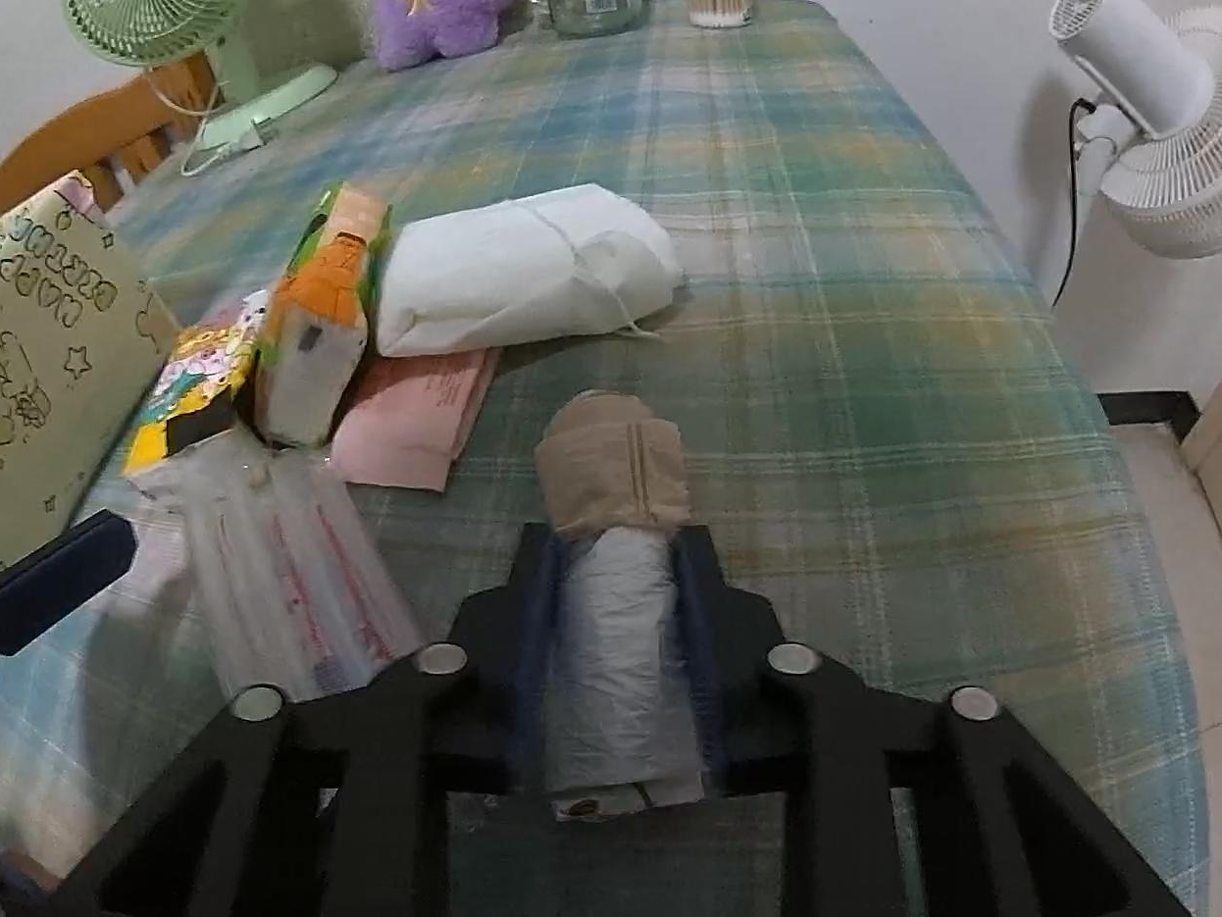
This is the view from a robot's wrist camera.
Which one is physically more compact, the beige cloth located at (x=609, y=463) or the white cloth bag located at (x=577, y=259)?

the beige cloth

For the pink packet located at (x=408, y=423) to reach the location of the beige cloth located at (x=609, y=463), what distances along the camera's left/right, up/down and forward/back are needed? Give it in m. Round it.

0.06 m right; 0.01 m down; 0.04 m back

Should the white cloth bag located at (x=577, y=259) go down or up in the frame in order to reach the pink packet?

down

